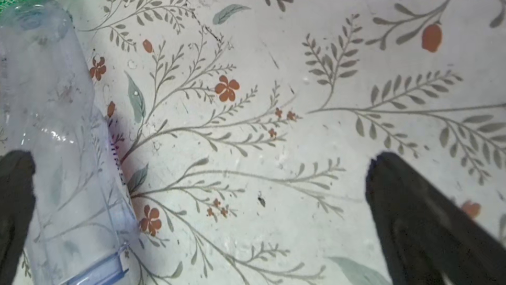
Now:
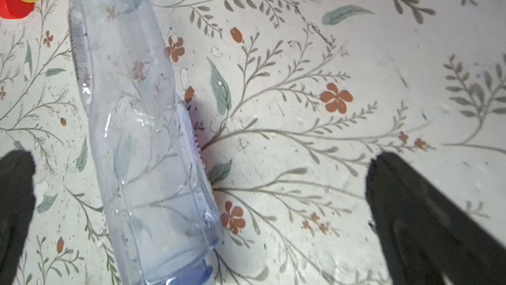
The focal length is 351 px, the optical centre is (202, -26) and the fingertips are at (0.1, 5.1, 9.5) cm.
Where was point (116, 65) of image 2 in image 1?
[47, 93]
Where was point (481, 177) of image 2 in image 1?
[336, 136]
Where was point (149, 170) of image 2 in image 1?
[78, 191]
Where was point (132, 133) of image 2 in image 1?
[63, 157]
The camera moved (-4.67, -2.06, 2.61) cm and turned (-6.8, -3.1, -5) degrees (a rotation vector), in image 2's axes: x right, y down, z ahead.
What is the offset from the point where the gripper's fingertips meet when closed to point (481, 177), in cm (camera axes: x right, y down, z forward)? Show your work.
Match in image 1: (336, 136)
Lens distortion: small
Without the rotation = (336, 136) rotated by (6.8, 3.1, 5) degrees = (339, 102)
Parallax in x = 339 - 481 = -142 px
Pixels from centre = 339 - 202 = 137 px
Depth = (focal length * move right - pixels from centre * move ahead) / parallax = (351 * (-4.67) - 137 * 2.61) / (-142) = (-1639.17 - 357.57) / (-142) = -1996.74 / (-142) = 14.1 cm
Right of the camera ≈ 11.2 cm
Down from the camera ≈ 7.6 cm
Offset = (right, down, depth) - fingertips = (11.2, 7.6, 14.1) - (0.1, 5.1, 9.5) = (11.1, 2.5, 4.6) cm
Is that point where the fingertips would close? no
